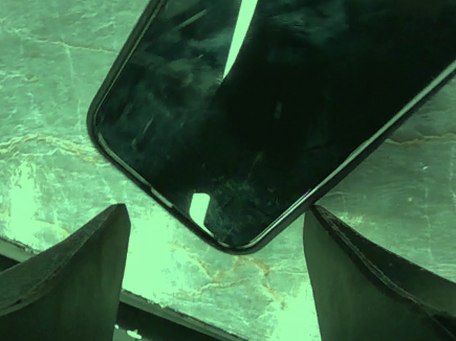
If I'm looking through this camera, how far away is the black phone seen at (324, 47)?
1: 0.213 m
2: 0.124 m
2
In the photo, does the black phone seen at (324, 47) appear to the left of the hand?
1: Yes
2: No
2
